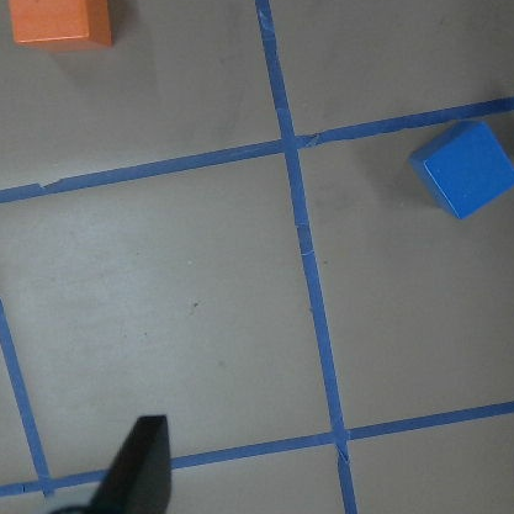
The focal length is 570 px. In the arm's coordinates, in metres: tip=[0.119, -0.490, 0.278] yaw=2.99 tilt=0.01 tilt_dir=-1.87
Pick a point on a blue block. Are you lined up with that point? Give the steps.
Blue block: at (465, 169)
Where the gripper would land: (313, 257)
Offset right in the image: about 0.101 m
Offset up in the image: about 0.066 m
Image right, in the arm's axes = (cos(yaw), sin(yaw)) = (cos(2.99), sin(2.99)) = (-0.989, 0.151)
Image up, in the arm's axes = (-sin(yaw), cos(yaw)) = (-0.151, -0.989)
Move = offset right * image right + offset up * image up = 0.101 * (-0.989, 0.151) + 0.066 * (-0.151, -0.989) = (-0.110, -0.050) m
Goal = tip + move = (0.119, -0.490) + (-0.110, -0.050) = (0.009, -0.540) m
Length of the move = sqrt((-0.110)^2 + (-0.050)^2) = 0.121 m
Lined up (within 0.02 m)? 0.121 >= 0.02, so no
